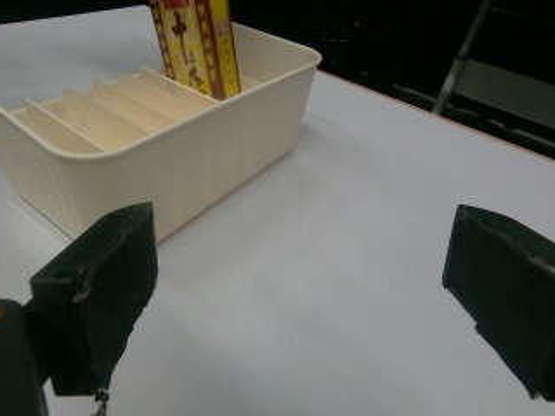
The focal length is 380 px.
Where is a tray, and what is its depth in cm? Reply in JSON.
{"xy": [156, 165], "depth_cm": 20.8}
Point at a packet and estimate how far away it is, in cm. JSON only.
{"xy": [195, 42], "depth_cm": 27.8}
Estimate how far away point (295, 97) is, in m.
0.301
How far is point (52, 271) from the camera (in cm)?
6.3
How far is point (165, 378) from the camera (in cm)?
19.2
